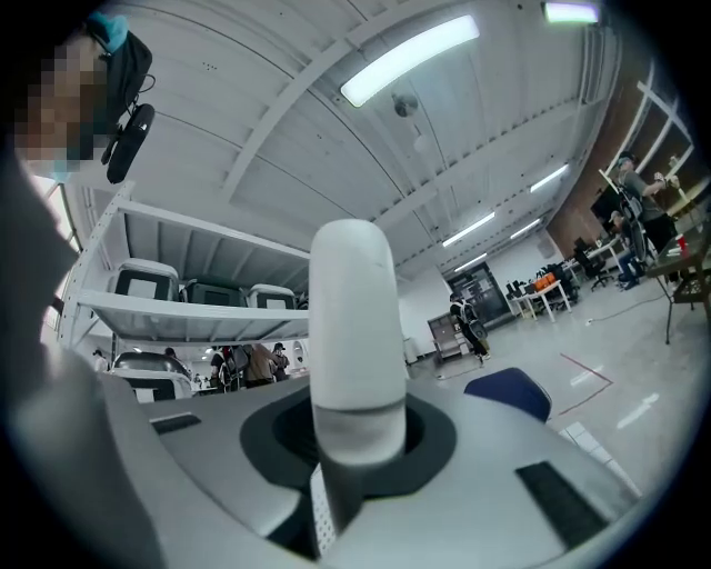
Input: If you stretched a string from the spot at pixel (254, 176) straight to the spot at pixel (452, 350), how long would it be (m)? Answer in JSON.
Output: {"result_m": 5.14}
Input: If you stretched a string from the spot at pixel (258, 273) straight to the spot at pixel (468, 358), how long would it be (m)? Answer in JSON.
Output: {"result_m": 4.15}
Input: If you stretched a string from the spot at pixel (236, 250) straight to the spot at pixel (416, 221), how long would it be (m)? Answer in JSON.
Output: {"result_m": 2.75}
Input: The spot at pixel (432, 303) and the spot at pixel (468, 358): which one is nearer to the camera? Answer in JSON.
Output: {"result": "spot at pixel (468, 358)"}
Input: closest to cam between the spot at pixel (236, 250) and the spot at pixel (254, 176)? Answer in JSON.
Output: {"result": "spot at pixel (236, 250)"}
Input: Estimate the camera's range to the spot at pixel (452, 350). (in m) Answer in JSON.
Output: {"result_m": 3.86}
